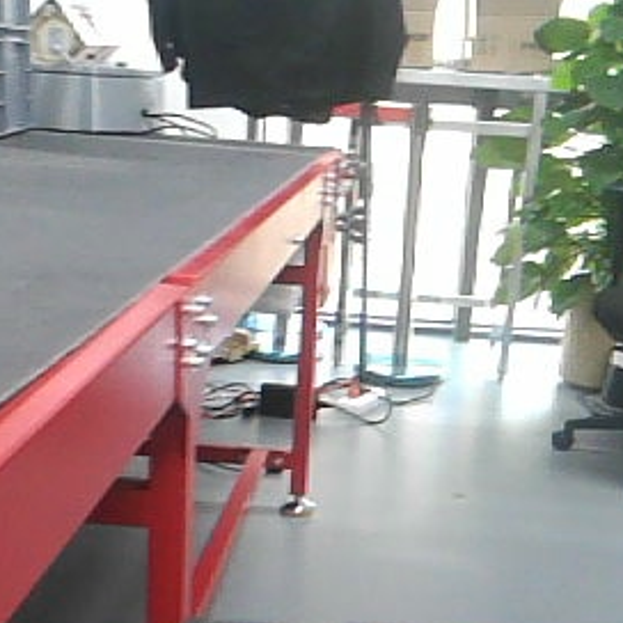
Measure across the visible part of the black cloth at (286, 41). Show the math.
Actual size ≈ 60.1 cm
Endpoints: (154, 41), (404, 41)
Apparent size = 404 - 154 = 250 px
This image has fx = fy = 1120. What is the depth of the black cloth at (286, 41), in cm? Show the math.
Depth = focal length × actual size / apparent size = 1120 × 60.1 / 250 = 269.2 cm
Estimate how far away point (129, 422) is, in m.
0.91
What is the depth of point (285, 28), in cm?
268.1
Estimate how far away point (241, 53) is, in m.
2.72
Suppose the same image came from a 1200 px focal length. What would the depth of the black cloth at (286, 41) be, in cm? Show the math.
Depth = focal length × actual size / apparent size = 1200 × 60.1 / 250 = 288.5 cm
